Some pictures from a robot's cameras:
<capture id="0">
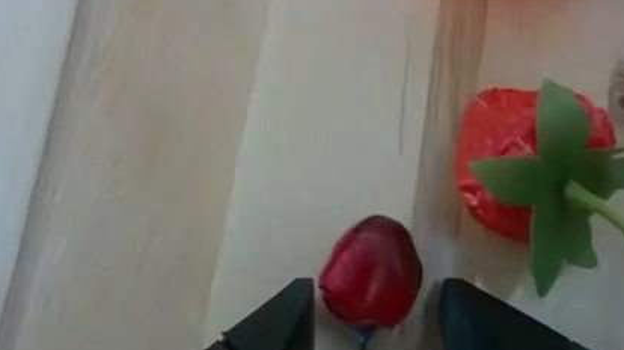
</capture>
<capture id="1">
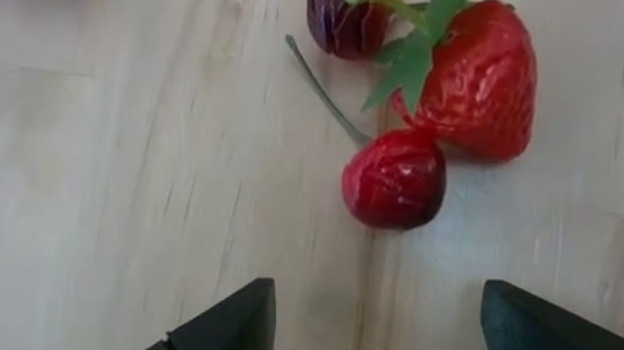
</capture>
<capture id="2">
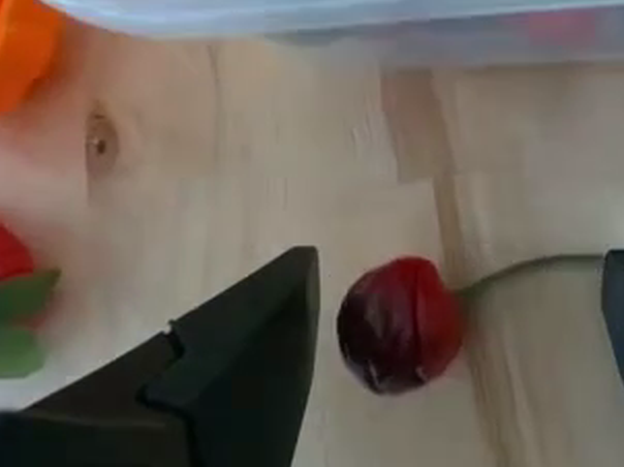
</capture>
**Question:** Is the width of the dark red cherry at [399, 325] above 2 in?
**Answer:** no

